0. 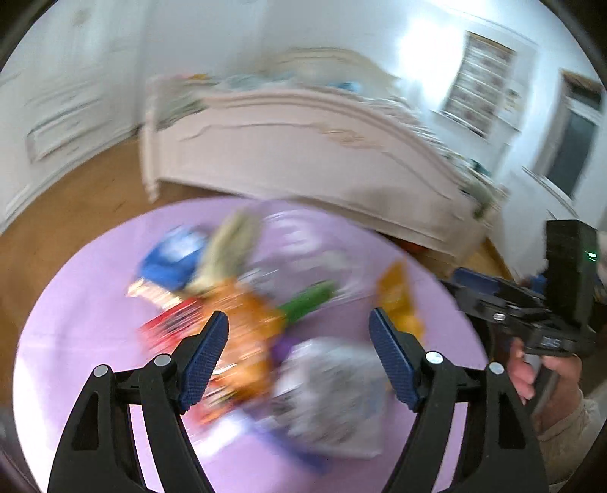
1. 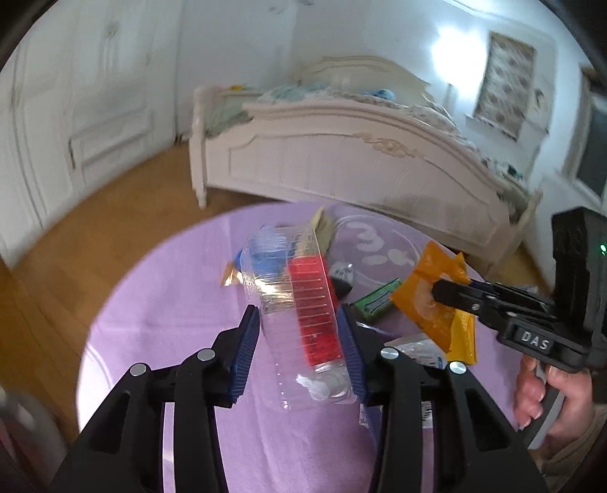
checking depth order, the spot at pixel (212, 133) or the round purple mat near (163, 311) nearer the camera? the round purple mat near (163, 311)
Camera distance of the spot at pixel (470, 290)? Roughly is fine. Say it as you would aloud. one hundred thirty millimetres
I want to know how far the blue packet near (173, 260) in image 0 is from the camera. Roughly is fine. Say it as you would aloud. two hundred eleven millimetres
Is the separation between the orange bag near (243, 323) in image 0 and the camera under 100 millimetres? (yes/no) no
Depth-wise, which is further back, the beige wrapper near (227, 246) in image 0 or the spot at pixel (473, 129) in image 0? the spot at pixel (473, 129) in image 0
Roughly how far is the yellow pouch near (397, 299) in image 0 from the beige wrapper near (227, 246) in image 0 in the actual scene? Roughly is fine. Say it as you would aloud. one hundred eighty-six millimetres
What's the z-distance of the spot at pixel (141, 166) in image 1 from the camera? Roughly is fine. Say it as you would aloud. one thousand seven hundred forty-three millimetres
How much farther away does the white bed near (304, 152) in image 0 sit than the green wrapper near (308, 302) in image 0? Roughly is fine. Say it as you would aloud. seven hundred thirty-five millimetres
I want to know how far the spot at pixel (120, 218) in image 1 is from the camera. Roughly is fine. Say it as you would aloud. one thousand one hundred sixty millimetres
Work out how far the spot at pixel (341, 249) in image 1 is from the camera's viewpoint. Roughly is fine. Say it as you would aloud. three hundred twenty-three millimetres
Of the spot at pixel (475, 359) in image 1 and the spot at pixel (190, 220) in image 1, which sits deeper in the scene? the spot at pixel (190, 220) in image 1
